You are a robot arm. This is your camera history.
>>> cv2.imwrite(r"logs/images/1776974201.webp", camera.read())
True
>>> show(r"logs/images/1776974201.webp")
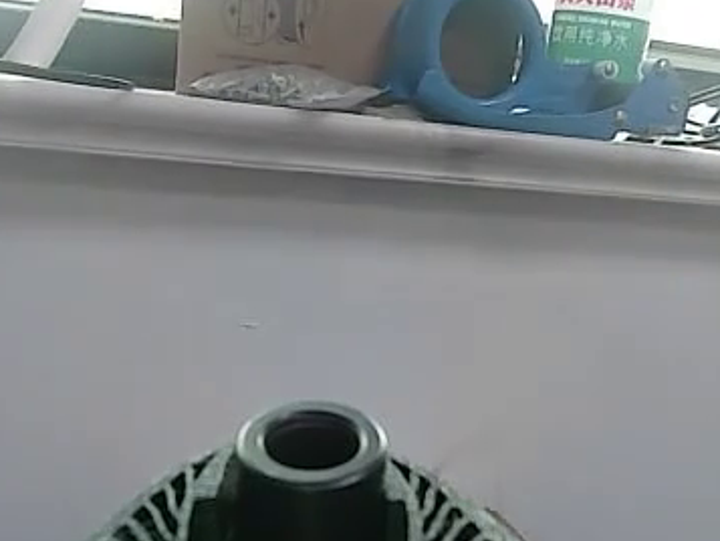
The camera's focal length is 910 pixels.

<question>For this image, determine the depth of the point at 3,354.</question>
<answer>about 45.4 cm</answer>
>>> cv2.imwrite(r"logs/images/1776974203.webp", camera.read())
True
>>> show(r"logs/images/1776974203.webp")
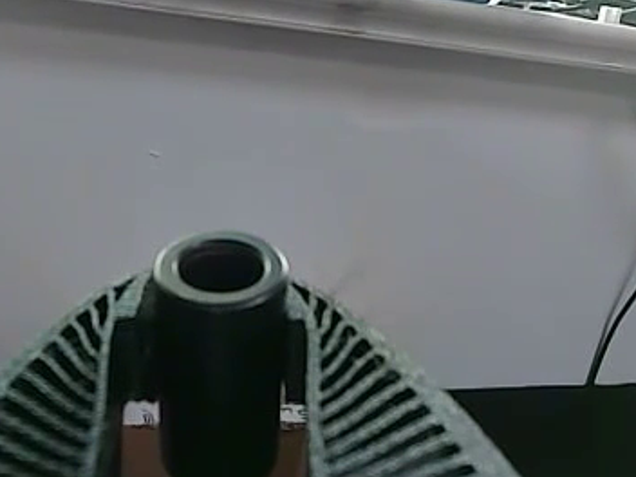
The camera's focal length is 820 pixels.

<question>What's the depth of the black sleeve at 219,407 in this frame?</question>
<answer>about 12.8 cm</answer>
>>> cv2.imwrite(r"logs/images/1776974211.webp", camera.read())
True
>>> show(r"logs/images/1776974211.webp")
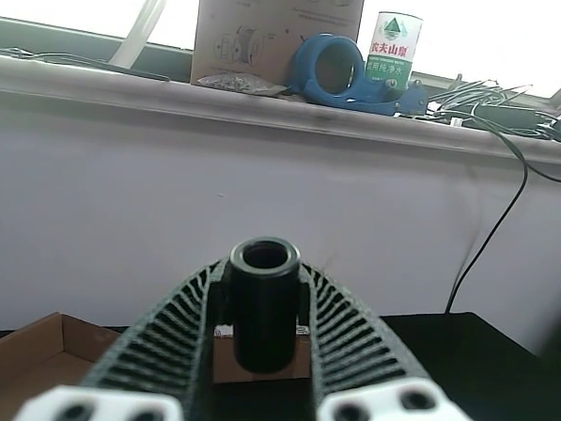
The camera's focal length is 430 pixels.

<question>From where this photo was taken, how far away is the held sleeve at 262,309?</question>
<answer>about 12.5 cm</answer>
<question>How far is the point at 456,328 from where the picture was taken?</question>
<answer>about 57.3 cm</answer>
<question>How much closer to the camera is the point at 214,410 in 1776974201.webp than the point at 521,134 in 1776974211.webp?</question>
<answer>8.5 cm</answer>
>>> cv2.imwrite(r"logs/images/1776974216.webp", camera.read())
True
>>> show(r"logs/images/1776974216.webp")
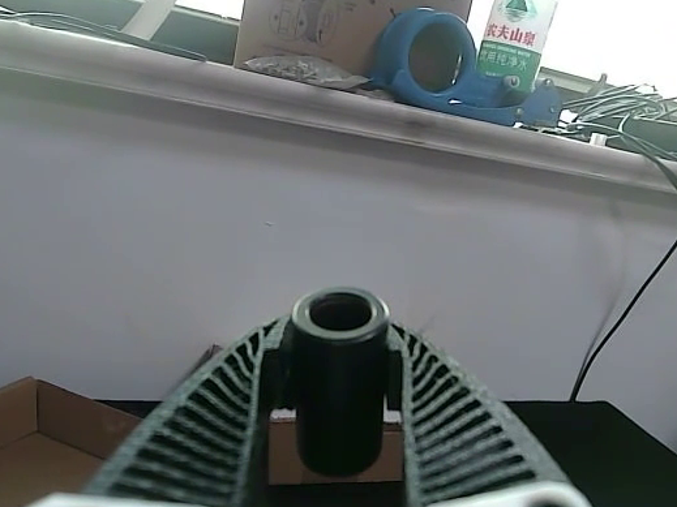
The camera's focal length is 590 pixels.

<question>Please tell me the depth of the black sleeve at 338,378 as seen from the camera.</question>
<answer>about 12.2 cm</answer>
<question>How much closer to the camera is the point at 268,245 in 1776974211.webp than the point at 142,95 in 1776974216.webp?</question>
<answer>29.2 cm</answer>
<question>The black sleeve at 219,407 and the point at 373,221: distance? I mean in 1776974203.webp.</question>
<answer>about 43.8 cm</answer>
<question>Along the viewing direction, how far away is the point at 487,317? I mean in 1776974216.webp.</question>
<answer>about 59.2 cm</answer>
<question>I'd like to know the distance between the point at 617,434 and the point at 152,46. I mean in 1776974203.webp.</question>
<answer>about 38.9 cm</answer>
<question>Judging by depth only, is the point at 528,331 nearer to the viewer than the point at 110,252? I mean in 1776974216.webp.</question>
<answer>no</answer>
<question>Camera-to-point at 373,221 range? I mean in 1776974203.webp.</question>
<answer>about 56.1 cm</answer>
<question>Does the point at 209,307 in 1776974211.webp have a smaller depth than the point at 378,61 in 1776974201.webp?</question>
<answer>yes</answer>
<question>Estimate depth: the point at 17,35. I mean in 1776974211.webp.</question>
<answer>about 52.6 cm</answer>
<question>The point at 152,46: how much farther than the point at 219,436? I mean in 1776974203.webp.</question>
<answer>about 32.9 cm</answer>
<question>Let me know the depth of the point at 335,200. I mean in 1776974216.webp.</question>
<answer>about 50.2 cm</answer>
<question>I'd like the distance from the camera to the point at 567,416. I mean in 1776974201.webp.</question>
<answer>about 57.1 cm</answer>
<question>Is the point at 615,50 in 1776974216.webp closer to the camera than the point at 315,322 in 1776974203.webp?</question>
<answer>no</answer>
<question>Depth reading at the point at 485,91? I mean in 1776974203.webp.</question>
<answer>about 55.4 cm</answer>
